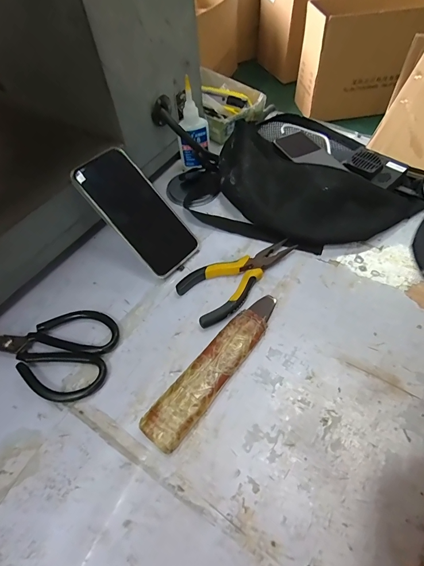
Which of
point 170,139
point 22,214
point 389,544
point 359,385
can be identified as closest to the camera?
point 389,544

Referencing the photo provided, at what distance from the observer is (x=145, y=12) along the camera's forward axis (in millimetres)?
370

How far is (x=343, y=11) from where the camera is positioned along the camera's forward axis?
1.587 meters

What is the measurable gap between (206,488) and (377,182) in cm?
40.9

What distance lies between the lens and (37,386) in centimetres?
32.4

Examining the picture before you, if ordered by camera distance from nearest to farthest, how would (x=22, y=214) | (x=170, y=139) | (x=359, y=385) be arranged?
(x=359, y=385) → (x=22, y=214) → (x=170, y=139)

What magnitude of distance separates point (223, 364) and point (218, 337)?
30mm

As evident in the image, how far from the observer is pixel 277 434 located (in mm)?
295

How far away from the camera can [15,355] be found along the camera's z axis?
1.148ft

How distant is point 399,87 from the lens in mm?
1268

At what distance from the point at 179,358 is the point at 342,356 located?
17.1 cm

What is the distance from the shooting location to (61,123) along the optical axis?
17.71 inches

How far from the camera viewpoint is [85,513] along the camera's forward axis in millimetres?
271

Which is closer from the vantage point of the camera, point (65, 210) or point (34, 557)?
point (34, 557)

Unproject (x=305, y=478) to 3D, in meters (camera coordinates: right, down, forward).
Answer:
(0.080, 0.167, 0.274)

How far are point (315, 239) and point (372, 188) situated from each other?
10.2 cm

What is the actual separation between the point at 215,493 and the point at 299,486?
71 mm

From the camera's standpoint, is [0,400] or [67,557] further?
[0,400]

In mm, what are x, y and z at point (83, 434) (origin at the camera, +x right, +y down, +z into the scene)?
(-122, 144, 306)

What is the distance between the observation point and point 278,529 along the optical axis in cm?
25.6

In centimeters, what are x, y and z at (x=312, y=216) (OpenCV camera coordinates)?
(13.0, -8.6, 41.7)

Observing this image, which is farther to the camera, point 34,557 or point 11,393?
point 11,393

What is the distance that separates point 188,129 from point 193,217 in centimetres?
13.3
